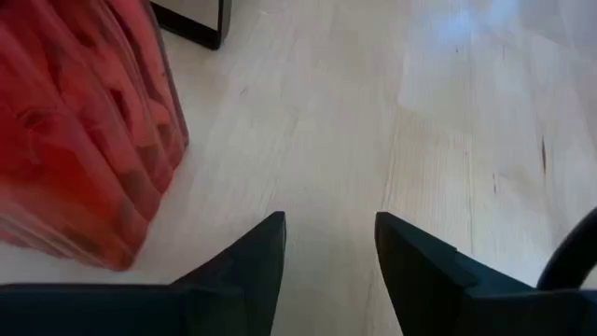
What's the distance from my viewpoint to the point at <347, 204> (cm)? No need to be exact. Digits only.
12
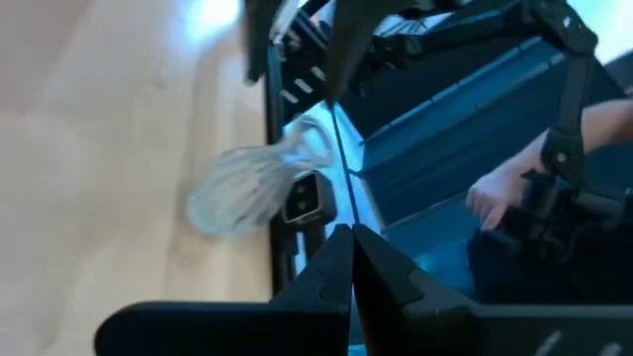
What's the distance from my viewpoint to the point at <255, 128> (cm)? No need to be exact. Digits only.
36
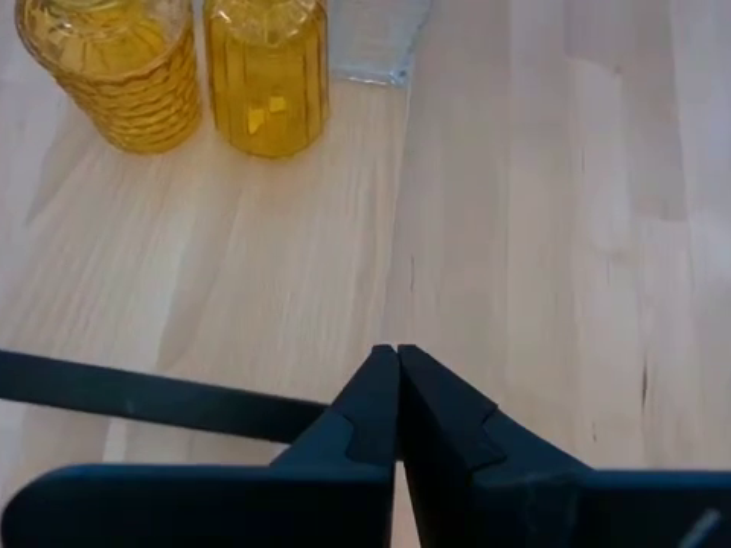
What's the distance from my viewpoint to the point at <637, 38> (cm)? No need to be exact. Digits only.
43
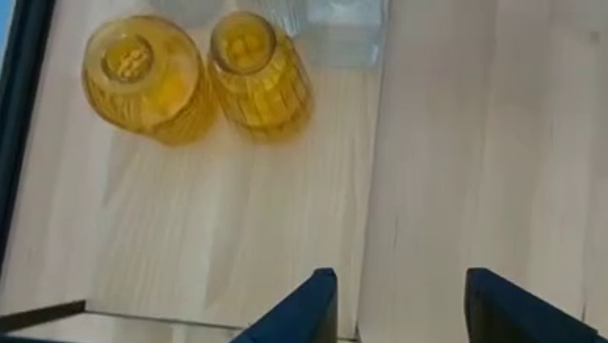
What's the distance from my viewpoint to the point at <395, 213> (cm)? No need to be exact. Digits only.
42
